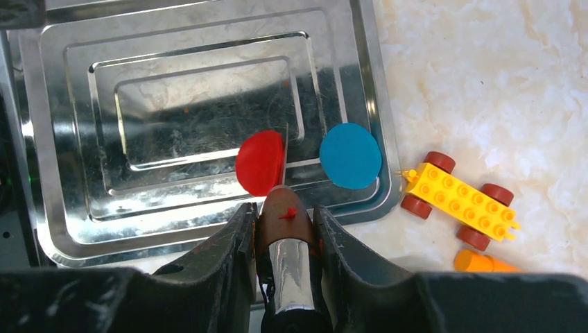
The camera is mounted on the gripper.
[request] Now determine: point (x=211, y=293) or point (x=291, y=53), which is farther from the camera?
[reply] point (x=291, y=53)
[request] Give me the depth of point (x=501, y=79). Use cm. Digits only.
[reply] 30.4
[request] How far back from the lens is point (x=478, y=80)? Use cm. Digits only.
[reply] 30.3
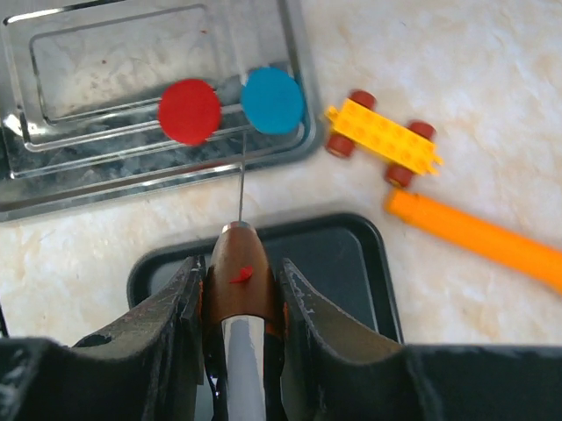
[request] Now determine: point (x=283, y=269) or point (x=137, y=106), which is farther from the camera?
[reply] point (x=137, y=106)
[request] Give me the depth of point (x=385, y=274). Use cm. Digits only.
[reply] 36.1
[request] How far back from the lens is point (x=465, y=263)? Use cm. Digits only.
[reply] 39.5
